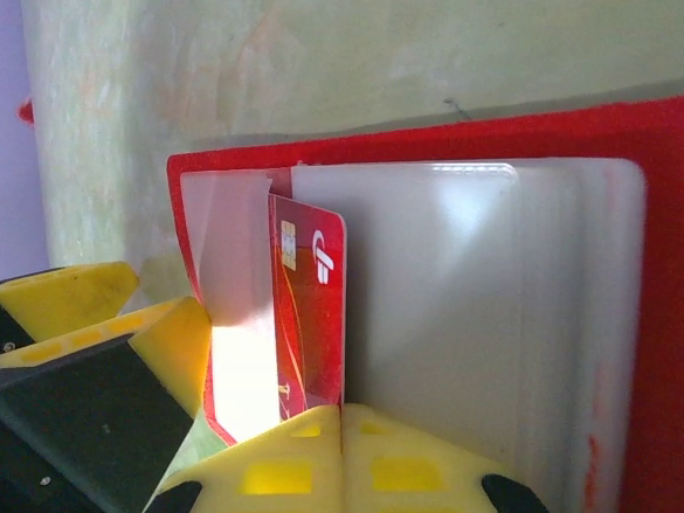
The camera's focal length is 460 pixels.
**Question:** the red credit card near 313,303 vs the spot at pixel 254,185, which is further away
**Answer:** The spot at pixel 254,185

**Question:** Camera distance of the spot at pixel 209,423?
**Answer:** 18.4 cm

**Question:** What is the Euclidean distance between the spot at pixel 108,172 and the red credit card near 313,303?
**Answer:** 21.8 cm

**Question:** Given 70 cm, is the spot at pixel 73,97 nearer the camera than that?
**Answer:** Yes

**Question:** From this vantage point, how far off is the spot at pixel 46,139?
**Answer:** 42.9 cm

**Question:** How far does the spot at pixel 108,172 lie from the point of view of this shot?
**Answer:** 26.8 cm

